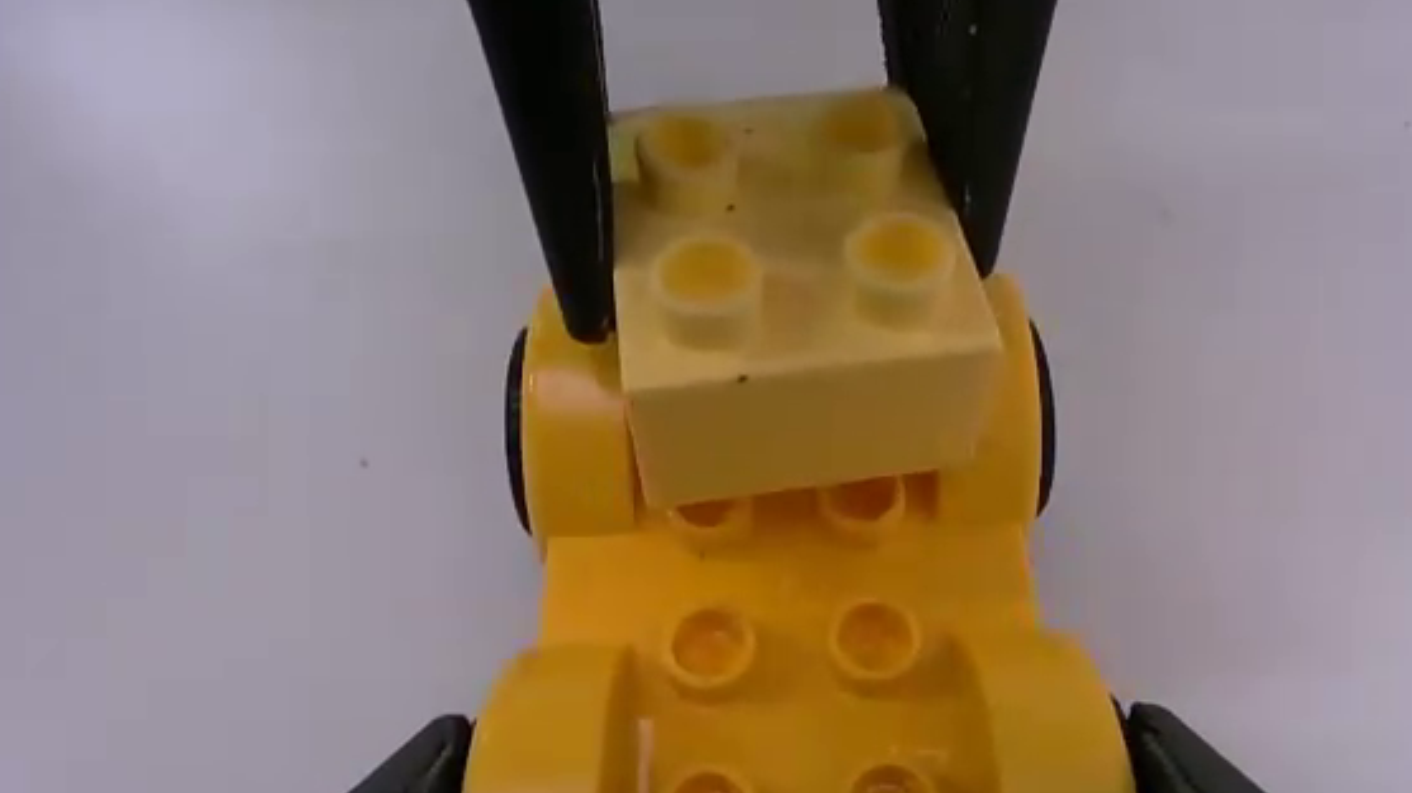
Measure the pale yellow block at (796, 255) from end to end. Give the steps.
Physical size ≈ 3.9 cm
Endpoints: (776, 101), (827, 482)
Size in the image = √((827 - 776)² + (482 - 101)²) = 384 px
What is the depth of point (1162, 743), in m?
0.08
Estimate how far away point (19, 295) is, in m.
0.15
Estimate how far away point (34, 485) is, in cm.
13.3
